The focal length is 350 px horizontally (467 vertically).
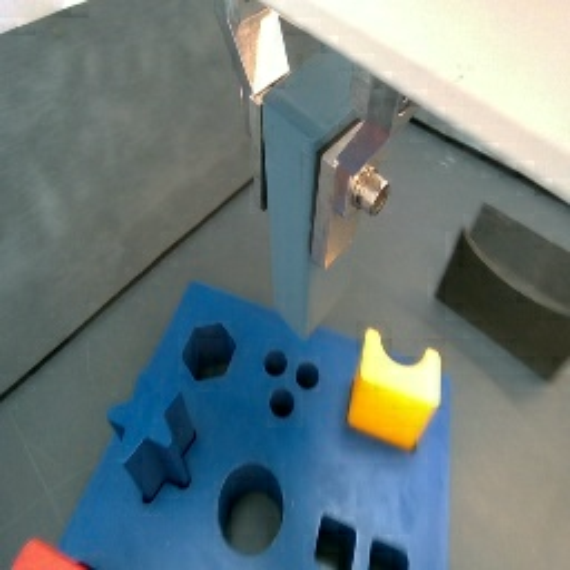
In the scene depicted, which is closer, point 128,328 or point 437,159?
point 128,328

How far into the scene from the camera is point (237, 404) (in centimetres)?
26.1

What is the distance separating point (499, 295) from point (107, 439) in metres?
0.367

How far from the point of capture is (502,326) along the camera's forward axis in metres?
0.336

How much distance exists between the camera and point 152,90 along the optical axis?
39.3cm

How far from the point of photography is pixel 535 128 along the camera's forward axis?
6.1cm

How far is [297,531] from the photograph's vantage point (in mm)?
219

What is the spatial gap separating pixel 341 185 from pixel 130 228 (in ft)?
1.047

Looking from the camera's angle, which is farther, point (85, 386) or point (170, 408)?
point (85, 386)

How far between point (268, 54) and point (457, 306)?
1.017 feet

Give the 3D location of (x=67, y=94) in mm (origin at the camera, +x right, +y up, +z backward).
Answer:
(-211, 145, -346)

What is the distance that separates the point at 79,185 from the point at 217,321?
0.187m

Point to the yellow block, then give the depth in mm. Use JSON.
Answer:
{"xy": [395, 388], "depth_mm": 213}

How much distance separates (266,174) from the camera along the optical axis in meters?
0.147

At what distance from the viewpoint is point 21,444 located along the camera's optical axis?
11.63 inches

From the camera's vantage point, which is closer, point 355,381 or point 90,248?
point 355,381

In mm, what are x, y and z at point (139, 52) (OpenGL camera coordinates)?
(-155, 197, -385)

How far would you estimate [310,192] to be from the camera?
0.134 meters
